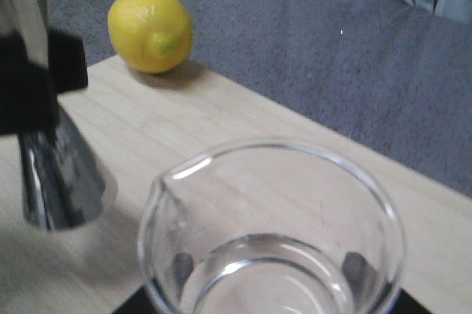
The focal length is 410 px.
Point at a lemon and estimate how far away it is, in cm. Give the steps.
Position in the image: (149, 24)
Edges: (108, 29), (192, 29)
Span in pixels = 192 - 108 = 84 px
Real span ≈ 6.4 cm
Depth = focal length · real span / span in pixels = 410 · 6.4 / 84 = 31.2 cm
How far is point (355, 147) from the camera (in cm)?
31.1
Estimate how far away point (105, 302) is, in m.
0.210
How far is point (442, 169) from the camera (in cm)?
32.3
